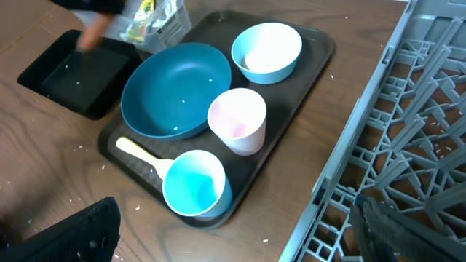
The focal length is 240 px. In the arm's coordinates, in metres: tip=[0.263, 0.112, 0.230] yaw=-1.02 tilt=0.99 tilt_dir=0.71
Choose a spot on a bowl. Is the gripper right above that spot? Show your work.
Bowl: pixel (267, 46)
Going straight down, the gripper lands at: (276, 254)
Offset right in the image ≈ 0.018 m (as if seen from straight overhead; perspective puts the point's pixel left of the landing spot)
Offset up in the image ≈ 0.346 m
Image right, in the arm's axes = (cos(yaw), sin(yaw)) = (cos(-1.02), sin(-1.02)) = (0.523, -0.852)
Image up, in the arm's axes = (-sin(yaw), cos(yaw)) = (0.852, 0.523)
Move = offset right × image right + offset up × image up = 0.018 × (0.523, -0.852) + 0.346 × (0.852, 0.523) = (0.304, 0.166) m
New position = tip + move = (0.263, 0.112) + (0.304, 0.166) = (0.567, 0.278) m
Distance to move = √(0.304² + 0.166²) = 0.346 m
Lined up (within 0.02 m)? 0.346 ≥ 0.02, so no
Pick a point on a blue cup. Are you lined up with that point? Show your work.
Blue cup: pixel (196, 186)
Going straight down, the gripper lands at: (276, 254)
Offset right in the image ≈ -0.101 m
Offset up in the image ≈ 0.084 m
Image right, in the arm's axes = (cos(yaw), sin(yaw)) = (cos(-1.02), sin(-1.02)) = (0.523, -0.852)
Image up, in the arm's axes = (-sin(yaw), cos(yaw)) = (0.852, 0.523)
Move = offset right × image right + offset up × image up = -0.101 × (0.523, -0.852) + 0.084 × (0.852, 0.523) = (0.019, 0.130) m
New position = tip + move = (0.263, 0.112) + (0.019, 0.130) = (0.282, 0.242) m
Distance to move = √(0.019² + 0.130²) = 0.131 m
Lined up (within 0.02 m)? 0.131 ≥ 0.02, so no
